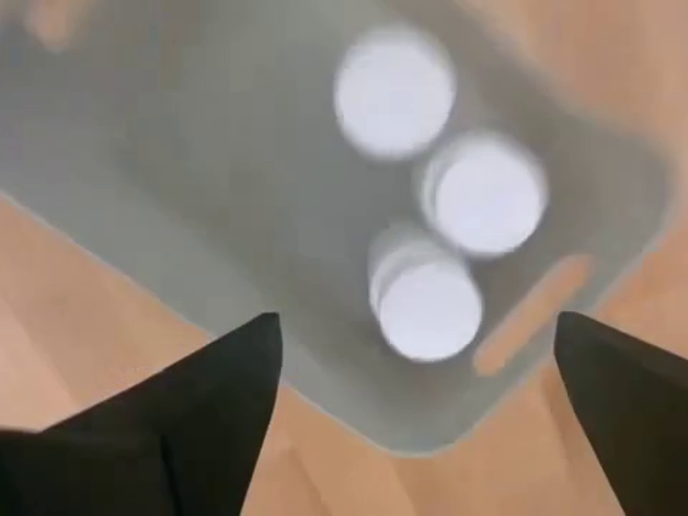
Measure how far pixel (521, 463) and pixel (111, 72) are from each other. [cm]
approximately 30.2 centimeters
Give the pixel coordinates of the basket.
(166, 245)
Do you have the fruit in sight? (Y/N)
N
